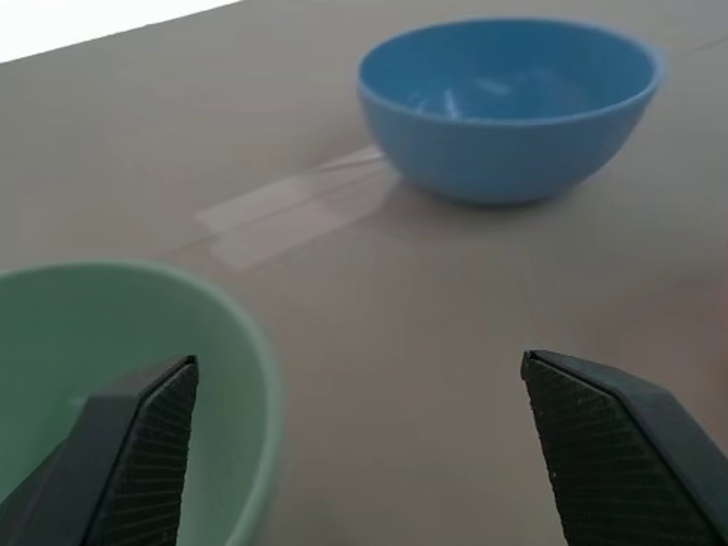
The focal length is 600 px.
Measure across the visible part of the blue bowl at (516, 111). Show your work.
Physical size ~ 12.3 cm
Edge pixels: (364, 111), (644, 111)
Apparent size = 644 - 364 = 280 px
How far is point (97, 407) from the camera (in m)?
0.075
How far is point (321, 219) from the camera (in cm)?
31.1
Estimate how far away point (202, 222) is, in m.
0.323
